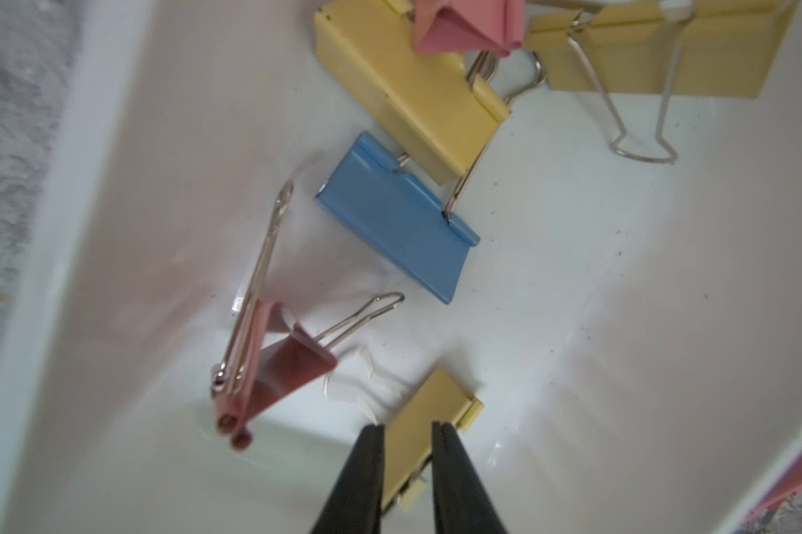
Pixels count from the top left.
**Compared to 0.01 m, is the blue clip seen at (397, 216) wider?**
yes

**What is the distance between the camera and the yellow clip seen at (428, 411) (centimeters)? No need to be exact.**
Close to 13 cm.

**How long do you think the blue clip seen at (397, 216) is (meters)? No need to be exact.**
Looks like 0.05 m.

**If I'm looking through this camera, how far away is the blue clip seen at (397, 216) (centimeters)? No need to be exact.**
I'd say 10 cm.

